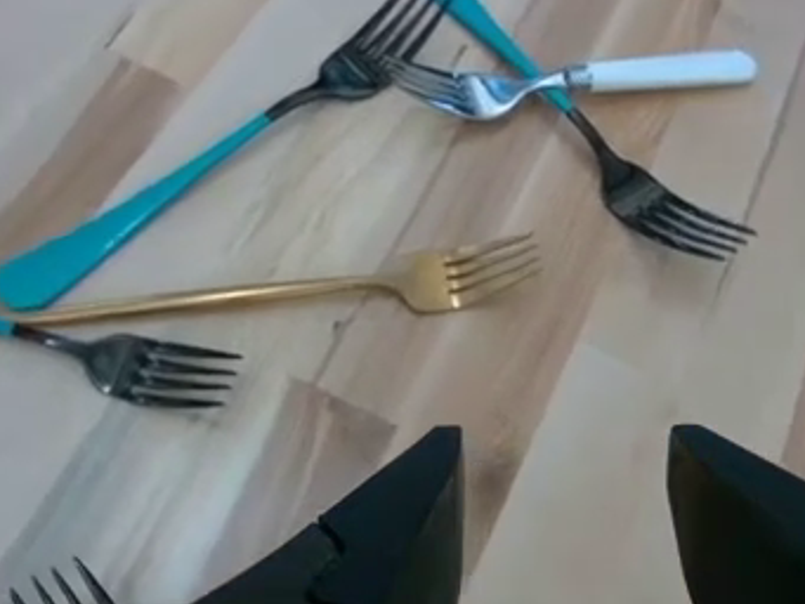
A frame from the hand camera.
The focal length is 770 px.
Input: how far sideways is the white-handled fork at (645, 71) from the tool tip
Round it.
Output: Right by 0.05m.
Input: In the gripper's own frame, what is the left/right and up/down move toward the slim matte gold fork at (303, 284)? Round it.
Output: Left by 0.08m, down by 0.02m.
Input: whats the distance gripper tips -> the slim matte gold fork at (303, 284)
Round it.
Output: 0.19m.
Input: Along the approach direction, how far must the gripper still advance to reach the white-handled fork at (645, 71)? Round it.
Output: 0.25m.
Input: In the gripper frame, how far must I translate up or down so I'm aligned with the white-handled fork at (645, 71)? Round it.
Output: Up by 0.05m.
